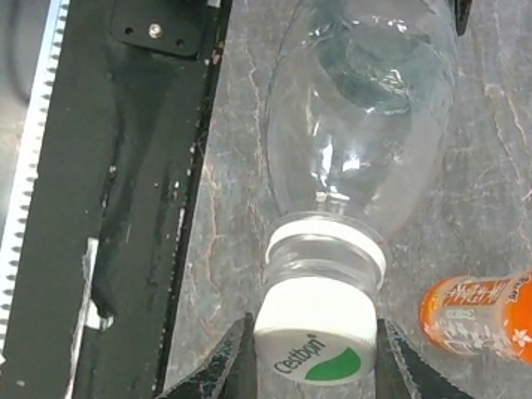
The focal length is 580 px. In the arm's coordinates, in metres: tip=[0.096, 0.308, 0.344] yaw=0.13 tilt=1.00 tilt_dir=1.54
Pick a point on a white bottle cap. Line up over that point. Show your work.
White bottle cap: pixel (315, 332)
Going straight down, the gripper lands at: (318, 337)
Offset right in the image ≈ -0.005 m
Offset up in the image ≈ 0.001 m
Image right, in the arm's axes = (cos(yaw), sin(yaw)) = (cos(0.13), sin(0.13)) = (0.992, 0.130)
Image up, in the arm's axes = (-sin(yaw), cos(yaw)) = (-0.130, 0.992)
Move = offset right × image right + offset up × image up = -0.005 × (0.992, 0.130) + 0.001 × (-0.130, 0.992) = (-0.005, 0.000) m
Target = tip + move = (0.096, 0.308) + (-0.005, 0.000) = (0.091, 0.308) m
Distance to move = √((-0.005)² + 0.000²) = 0.005 m
Lined up before moving (within 0.02 m)? 0.005 < 0.02, so yes
